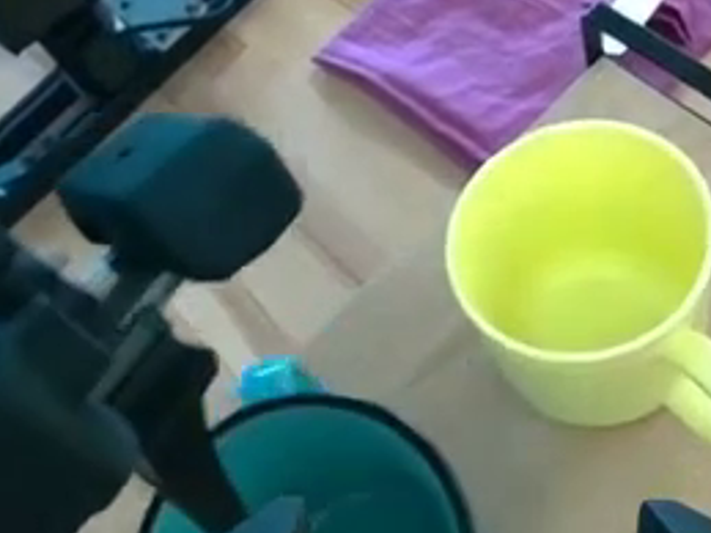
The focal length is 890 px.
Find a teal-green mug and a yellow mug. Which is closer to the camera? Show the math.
Teal-green mug: at (317, 446), depth ≈ 28.9 cm
Yellow mug: at (586, 210), depth ≈ 31.9 cm
Compare the depths: 28.9 < 31.9
Closer to the camera: teal-green mug
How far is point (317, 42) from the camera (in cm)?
65.7
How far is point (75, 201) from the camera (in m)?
0.200
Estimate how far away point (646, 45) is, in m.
0.379
